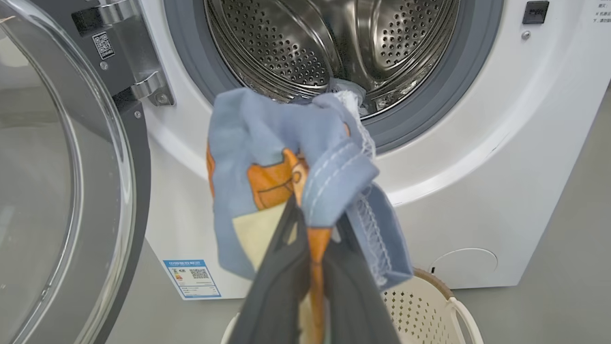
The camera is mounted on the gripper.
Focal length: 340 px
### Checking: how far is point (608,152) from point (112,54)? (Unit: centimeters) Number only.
109.0

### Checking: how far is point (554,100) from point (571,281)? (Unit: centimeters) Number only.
40.1

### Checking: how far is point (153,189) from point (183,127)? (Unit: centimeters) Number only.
9.7

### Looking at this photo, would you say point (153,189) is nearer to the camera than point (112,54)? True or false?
false

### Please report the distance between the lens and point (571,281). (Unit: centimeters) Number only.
57.0

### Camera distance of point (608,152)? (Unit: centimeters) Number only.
80.8

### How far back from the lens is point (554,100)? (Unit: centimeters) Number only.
34.4

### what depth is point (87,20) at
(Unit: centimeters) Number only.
27.1

